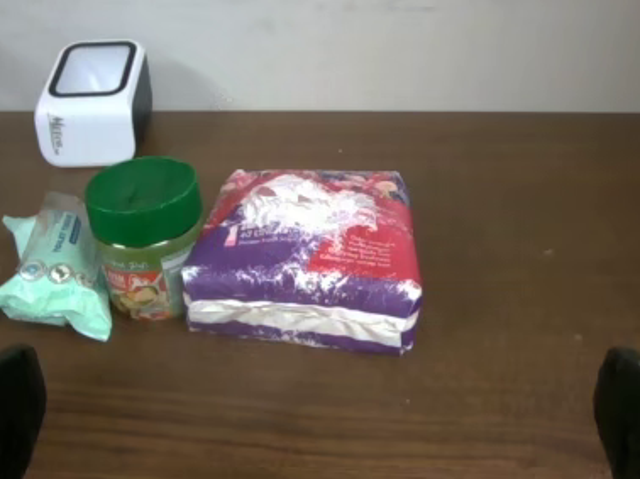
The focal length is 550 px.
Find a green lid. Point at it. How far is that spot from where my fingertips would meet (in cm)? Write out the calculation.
Where the fingertips would meet: pixel (312, 375), depth ≈ 9.5 cm
Green lid: pixel (143, 200), depth ≈ 30.9 cm
Ahead = object depth − fingertip depth = 30.9 − 9.5 = 21.4 cm
Right of the fingertips ≈ -9.5 cm
Down from the fingertips ≈ -2.0 cm
Straight-line distance = √(ahead² + right² + down²) = √(21.4² + (-9.5)² + (-2.0)²) = 23.5 cm
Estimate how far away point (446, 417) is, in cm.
28.1
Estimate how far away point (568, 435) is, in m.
0.27
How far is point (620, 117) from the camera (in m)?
0.60
